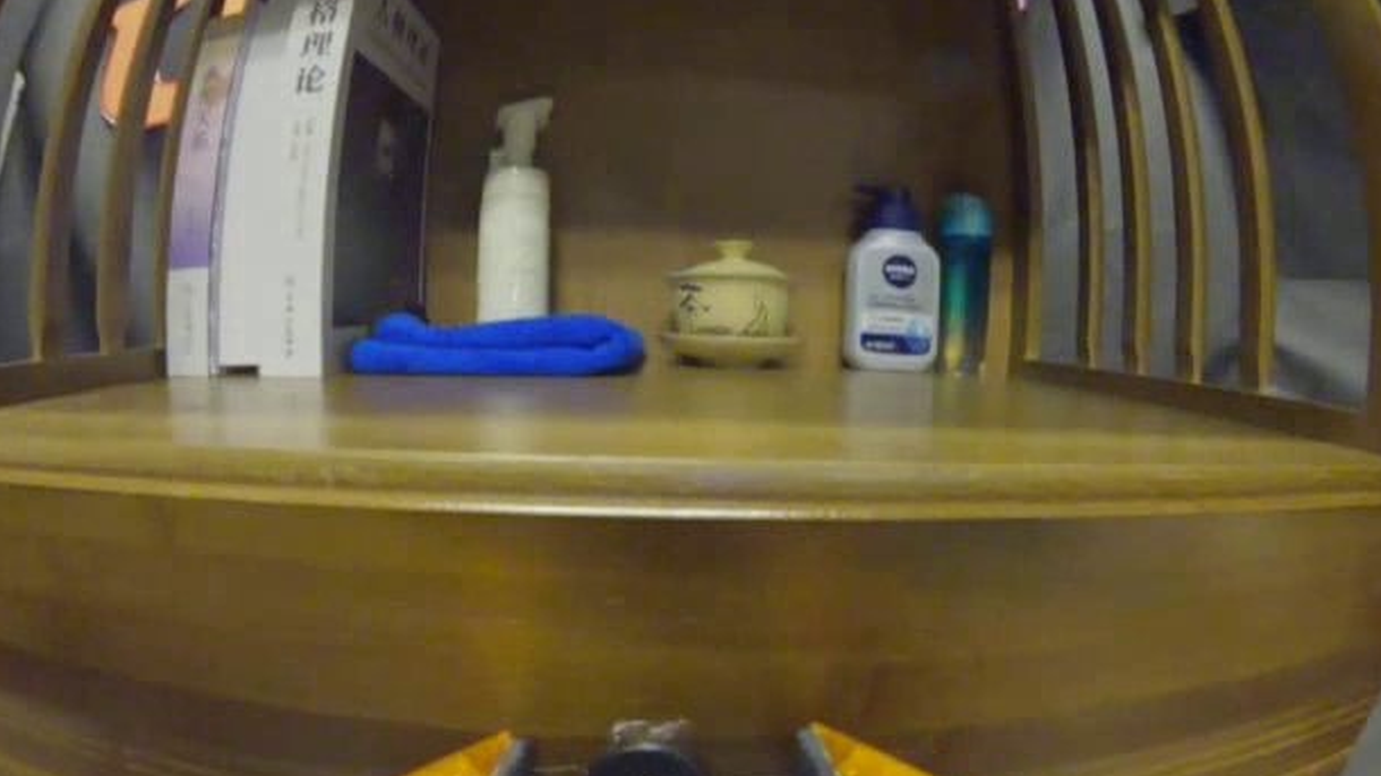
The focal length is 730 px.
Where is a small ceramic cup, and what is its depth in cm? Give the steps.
Position in the image: (727, 295)
Opposite edges: (673, 288), (788, 288)
Apparent span = 788 - 673 = 115 px
Actual span ~ 6.6 cm
Distance = focal length * actual span / apparent span = 730 * 6.6 / 115 = 41.9 cm
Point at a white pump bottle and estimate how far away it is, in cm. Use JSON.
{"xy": [517, 188], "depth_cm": 41.9}
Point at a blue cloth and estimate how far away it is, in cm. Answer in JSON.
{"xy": [546, 347], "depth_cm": 33.8}
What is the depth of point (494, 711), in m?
0.142
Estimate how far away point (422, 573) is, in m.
0.135
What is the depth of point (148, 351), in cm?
31.2
